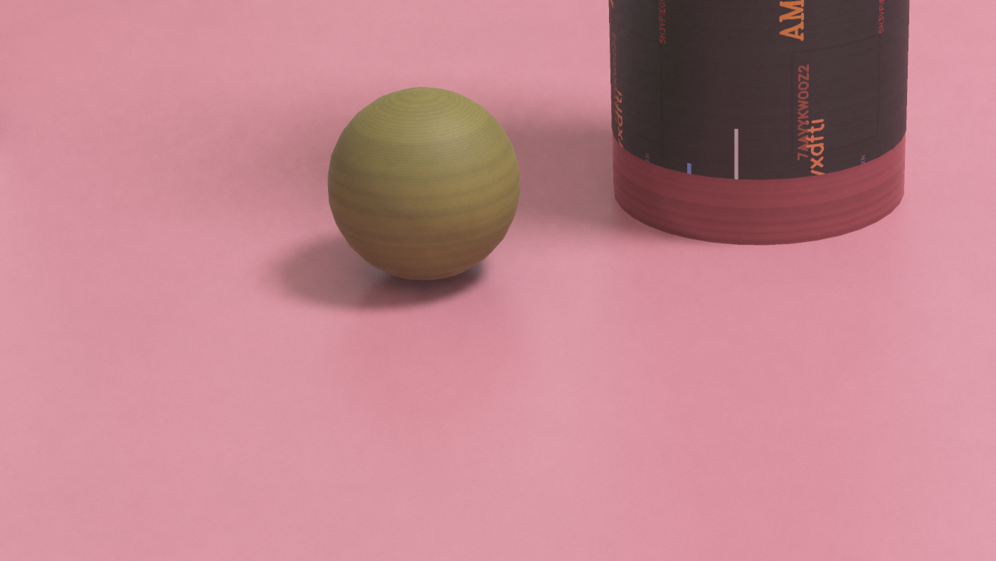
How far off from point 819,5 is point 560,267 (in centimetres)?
7.6

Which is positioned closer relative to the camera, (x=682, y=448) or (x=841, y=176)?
(x=682, y=448)

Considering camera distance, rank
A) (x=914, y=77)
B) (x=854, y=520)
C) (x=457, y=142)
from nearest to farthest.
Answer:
(x=854, y=520), (x=457, y=142), (x=914, y=77)

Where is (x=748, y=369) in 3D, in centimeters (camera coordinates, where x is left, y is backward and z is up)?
(-4.8, -50.1, -1.7)

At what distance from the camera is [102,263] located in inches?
22.03

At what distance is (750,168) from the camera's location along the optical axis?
547mm

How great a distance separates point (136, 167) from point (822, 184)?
163 mm

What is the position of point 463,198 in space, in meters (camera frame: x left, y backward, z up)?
(0.007, -0.523, 0.016)

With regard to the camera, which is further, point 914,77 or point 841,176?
point 914,77

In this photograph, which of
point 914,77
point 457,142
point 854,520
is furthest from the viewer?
point 914,77

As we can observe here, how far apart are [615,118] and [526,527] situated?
0.477 feet

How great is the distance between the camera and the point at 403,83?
2.148 ft

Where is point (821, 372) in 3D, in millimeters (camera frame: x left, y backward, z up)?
(-62, -499, -18)

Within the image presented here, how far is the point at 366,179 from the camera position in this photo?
20.63 inches

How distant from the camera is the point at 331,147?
0.617 m

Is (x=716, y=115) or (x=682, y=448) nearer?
(x=682, y=448)

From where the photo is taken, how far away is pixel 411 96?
531 mm

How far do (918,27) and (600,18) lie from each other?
83 mm

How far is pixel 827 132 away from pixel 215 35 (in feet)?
0.688

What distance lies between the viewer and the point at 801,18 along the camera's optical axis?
1.753 ft

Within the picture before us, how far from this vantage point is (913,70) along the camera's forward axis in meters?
0.648

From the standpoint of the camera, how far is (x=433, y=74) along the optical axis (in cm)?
66.0

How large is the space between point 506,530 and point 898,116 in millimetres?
161
